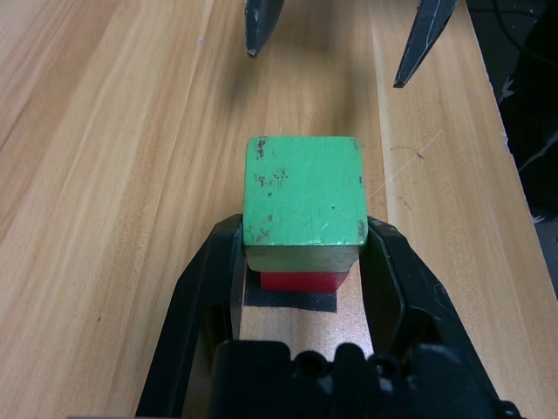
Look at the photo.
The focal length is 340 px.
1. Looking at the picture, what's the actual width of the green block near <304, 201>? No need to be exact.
approx. 4 centimeters
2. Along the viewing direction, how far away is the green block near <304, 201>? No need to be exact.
approx. 11 centimeters
